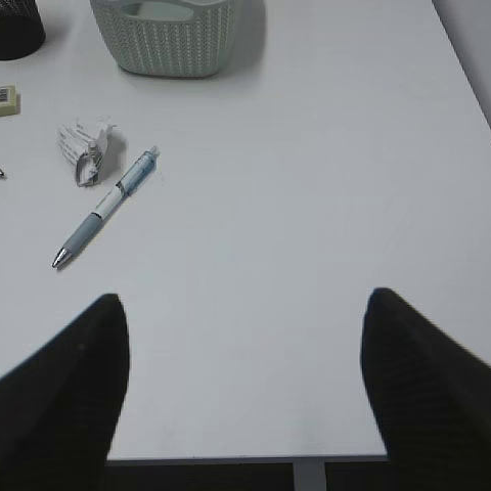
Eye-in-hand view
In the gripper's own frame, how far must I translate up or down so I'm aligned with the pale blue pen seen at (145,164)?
down 62 mm

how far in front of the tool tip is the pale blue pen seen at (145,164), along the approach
336 mm

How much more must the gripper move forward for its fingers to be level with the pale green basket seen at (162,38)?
425 mm

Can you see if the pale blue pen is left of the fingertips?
yes

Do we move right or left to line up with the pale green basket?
left

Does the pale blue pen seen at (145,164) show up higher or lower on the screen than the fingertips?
higher

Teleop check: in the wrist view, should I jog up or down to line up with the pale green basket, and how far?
up 37 mm

